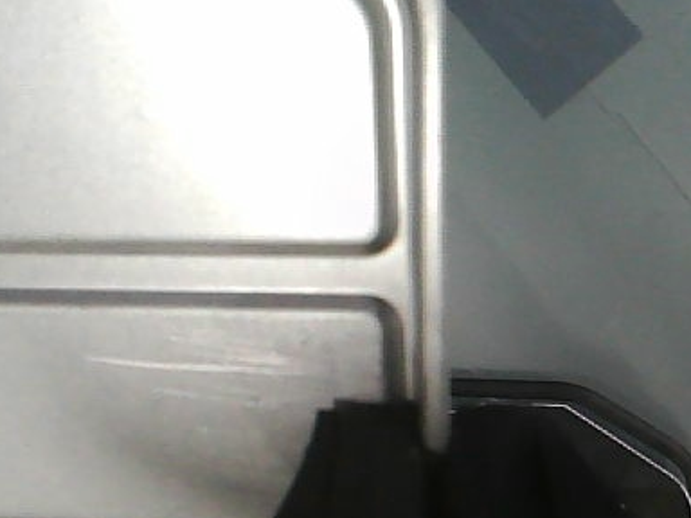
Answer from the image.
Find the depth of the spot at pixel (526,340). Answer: 931 mm
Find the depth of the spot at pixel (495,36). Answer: 984 mm
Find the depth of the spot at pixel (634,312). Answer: 934 mm
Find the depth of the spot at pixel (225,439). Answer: 133 mm
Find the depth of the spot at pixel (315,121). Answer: 114 mm
